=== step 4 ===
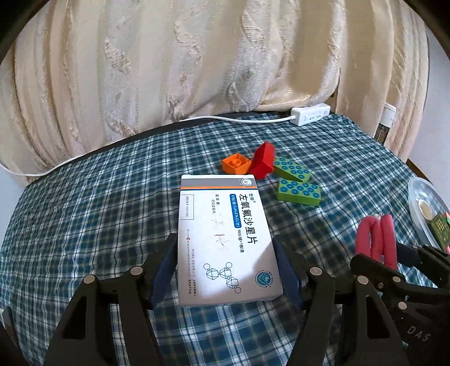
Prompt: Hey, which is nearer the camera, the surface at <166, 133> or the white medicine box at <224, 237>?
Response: white medicine box at <224, 237>

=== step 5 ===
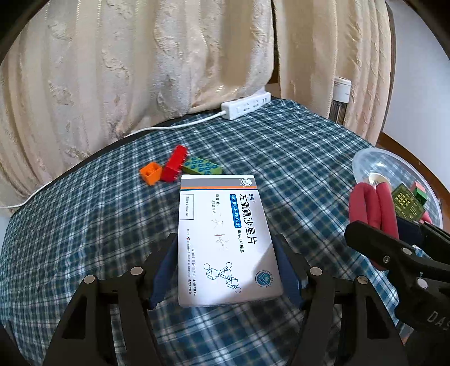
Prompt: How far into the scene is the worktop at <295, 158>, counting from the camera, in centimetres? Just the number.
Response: 28.3

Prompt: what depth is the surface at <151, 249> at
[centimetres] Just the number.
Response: 18.7

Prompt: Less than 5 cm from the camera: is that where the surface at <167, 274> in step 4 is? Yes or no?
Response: No.

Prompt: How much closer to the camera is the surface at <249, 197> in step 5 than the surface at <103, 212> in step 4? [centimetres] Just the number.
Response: 8.9

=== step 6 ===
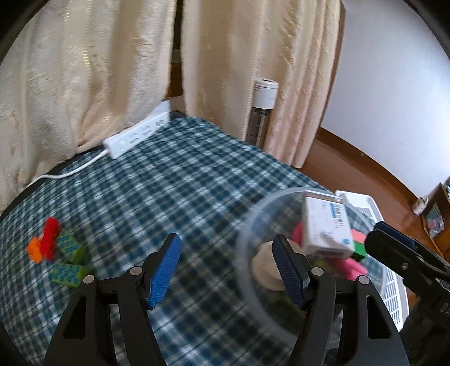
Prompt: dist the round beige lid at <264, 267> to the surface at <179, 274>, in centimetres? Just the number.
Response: 9.5

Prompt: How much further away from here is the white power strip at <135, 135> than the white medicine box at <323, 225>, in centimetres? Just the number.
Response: 16.1

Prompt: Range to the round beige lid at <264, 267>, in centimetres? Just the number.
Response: 16.9

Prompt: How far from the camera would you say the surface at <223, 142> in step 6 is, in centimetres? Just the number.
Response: 37.8

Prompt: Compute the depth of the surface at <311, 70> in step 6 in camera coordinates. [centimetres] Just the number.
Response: 78.5

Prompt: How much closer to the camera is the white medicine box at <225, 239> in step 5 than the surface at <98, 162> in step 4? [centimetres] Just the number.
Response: 22.5

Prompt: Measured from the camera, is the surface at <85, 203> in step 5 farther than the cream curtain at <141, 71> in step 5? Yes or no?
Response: No.

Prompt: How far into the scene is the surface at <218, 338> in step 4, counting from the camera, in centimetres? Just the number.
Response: 11.0

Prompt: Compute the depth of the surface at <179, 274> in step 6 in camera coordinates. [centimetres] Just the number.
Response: 17.7

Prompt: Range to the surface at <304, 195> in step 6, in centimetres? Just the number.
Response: 23.1

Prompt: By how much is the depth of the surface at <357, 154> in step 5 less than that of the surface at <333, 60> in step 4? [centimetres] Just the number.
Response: 4.1

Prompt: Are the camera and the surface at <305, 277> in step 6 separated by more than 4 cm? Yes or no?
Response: Yes.

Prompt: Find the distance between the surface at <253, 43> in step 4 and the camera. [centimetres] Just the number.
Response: 25.9

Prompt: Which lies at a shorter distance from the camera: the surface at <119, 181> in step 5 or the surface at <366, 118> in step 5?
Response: surface at <119, 181> in step 5

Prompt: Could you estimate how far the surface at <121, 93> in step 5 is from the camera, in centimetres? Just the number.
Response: 33.7

